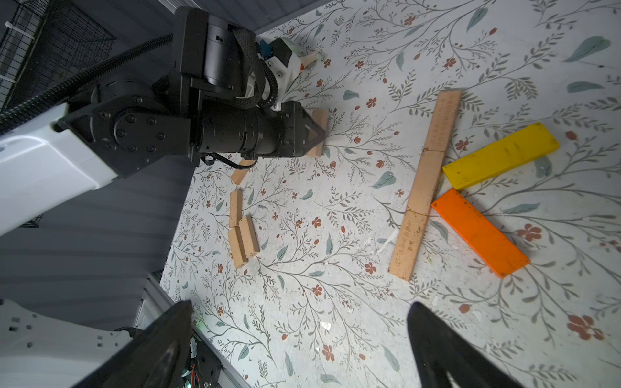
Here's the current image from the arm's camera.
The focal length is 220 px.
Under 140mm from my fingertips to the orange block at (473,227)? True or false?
False.
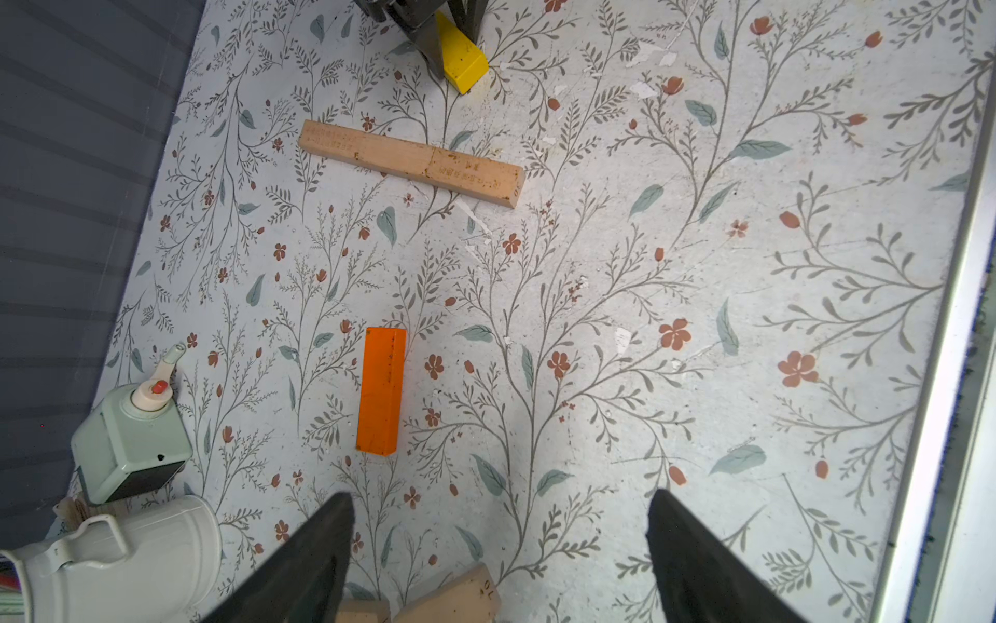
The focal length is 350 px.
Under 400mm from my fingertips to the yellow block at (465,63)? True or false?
True.
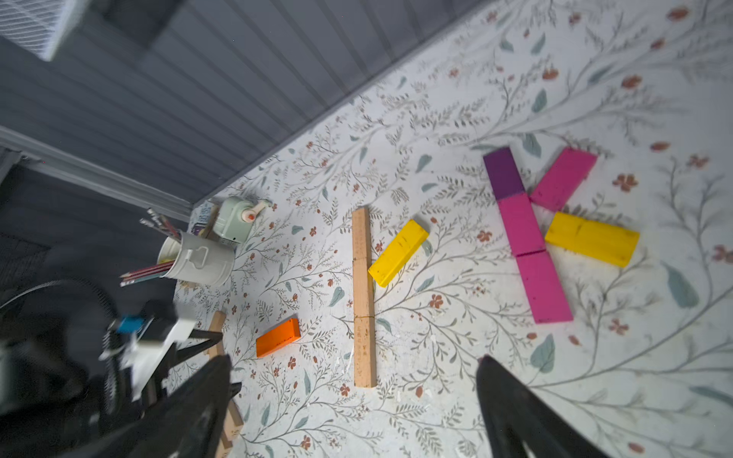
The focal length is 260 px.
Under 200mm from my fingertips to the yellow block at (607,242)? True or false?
False.
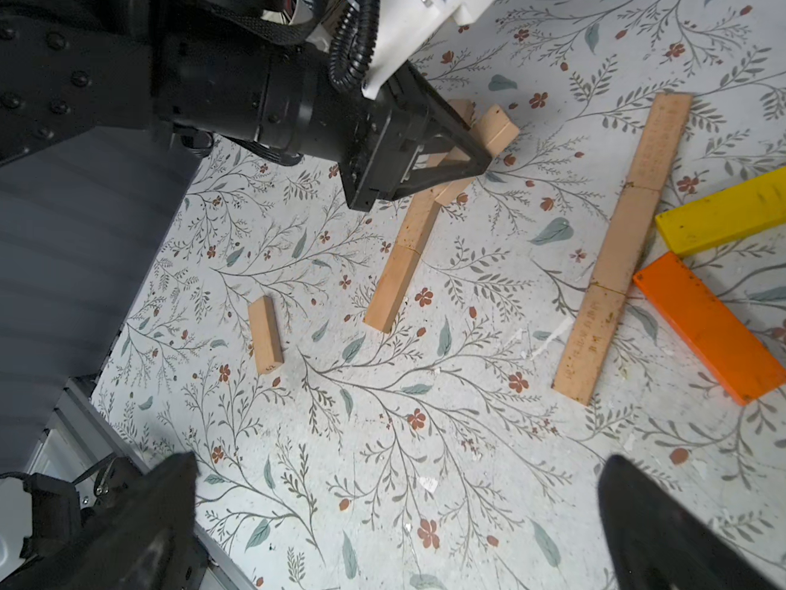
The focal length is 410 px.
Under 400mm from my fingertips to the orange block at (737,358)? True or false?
True.
